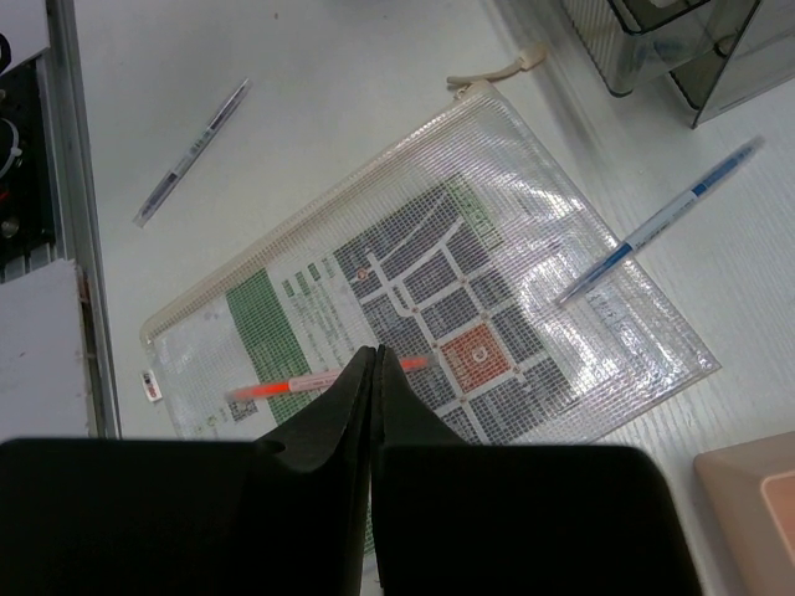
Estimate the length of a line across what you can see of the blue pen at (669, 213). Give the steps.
Real span ≈ 15.5 cm
Opposite edges: (558, 303), (763, 139)
Span in the image = √((763 − 558)² + (303 − 139)²) = 263 px
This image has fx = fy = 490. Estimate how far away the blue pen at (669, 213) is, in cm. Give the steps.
Depth = focal length × real span / span in the image = 490 × 15.5 / 263 = 28.9 cm
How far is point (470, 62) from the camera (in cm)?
35.2
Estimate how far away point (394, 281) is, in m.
0.33
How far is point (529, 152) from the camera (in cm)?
32.2
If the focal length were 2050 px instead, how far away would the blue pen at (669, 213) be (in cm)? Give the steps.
Depth = focal length × real span / span in the image = 2050 × 15.5 / 263 = 120.8 cm
